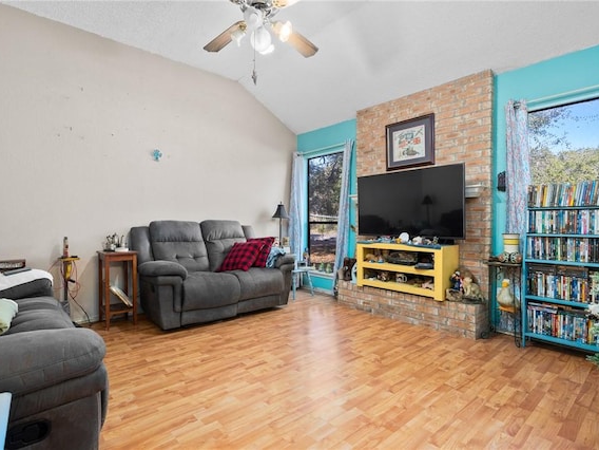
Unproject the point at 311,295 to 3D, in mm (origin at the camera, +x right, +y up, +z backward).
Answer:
(171, -1017, -4774)

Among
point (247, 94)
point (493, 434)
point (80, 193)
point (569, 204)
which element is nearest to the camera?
point (493, 434)

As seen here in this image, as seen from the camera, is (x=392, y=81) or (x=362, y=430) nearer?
(x=362, y=430)

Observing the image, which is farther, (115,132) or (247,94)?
(247,94)

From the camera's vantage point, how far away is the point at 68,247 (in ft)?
10.7

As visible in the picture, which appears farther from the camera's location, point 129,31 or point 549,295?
point 129,31

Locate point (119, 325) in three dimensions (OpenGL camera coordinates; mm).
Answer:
(-1857, -1039, -3331)

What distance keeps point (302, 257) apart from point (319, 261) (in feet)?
0.92

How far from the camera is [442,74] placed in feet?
11.5

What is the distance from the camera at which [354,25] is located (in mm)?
3307

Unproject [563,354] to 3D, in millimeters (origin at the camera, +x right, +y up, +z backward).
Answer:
(2124, -1040, -2718)

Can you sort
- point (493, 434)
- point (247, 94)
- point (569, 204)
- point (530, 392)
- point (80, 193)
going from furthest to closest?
point (247, 94) > point (80, 193) > point (569, 204) > point (530, 392) > point (493, 434)

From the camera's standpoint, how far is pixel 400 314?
360 centimetres

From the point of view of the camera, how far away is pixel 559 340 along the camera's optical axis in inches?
107

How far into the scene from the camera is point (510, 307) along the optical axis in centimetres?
304

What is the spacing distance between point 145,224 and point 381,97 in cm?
328

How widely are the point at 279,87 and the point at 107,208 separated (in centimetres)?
270

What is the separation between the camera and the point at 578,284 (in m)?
2.66

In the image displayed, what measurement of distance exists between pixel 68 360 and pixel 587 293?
134 inches

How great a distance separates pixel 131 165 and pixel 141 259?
110 centimetres

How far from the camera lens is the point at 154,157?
12.8ft

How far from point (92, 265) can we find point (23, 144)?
134cm

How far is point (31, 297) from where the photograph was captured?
231 centimetres
